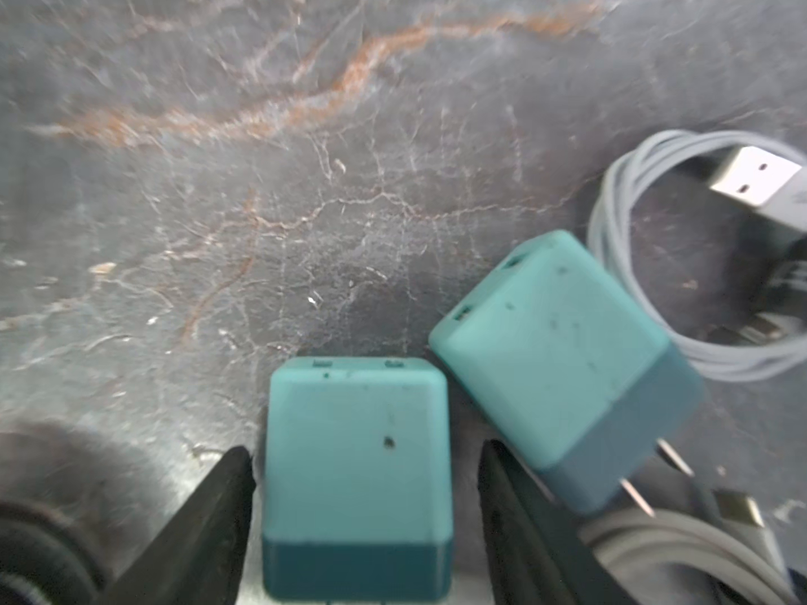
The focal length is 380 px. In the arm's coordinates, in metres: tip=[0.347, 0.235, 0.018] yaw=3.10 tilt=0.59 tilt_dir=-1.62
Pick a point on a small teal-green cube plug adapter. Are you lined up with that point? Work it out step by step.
Small teal-green cube plug adapter: at (355, 424)
Going straight down, the gripper lands at: (362, 476)
Error right in the picture ≈ -0.002 m
Error up in the picture ≈ 0.016 m
Picture right, in the arm's axes = (cos(yaw), sin(yaw)) = (cos(3.10), sin(3.10)) = (-0.999, 0.042)
Picture up, in the arm's axes = (-sin(yaw), cos(yaw)) = (-0.042, -0.999)
Move = error right · picture right + error up · picture up = -0.002 · (-0.999, 0.042) + 0.016 · (-0.042, -0.999) = (0.001, -0.016) m
Goal = tip + move = (0.347, 0.235) + (0.001, -0.016) = (0.348, 0.219) m
Length of the move = √(0.001² + (-0.016)²) = 0.016 m
Lined up (within 0.02 m)? 0.016 < 0.02, so yes
